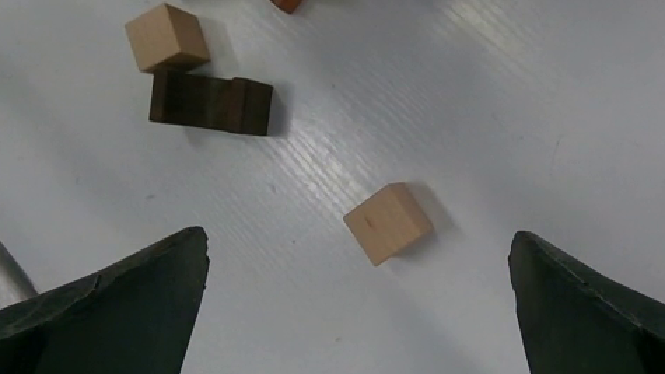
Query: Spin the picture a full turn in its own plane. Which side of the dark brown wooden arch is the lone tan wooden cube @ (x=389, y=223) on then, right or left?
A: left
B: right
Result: B
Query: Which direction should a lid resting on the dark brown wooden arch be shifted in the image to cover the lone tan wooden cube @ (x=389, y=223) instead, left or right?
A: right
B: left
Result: A
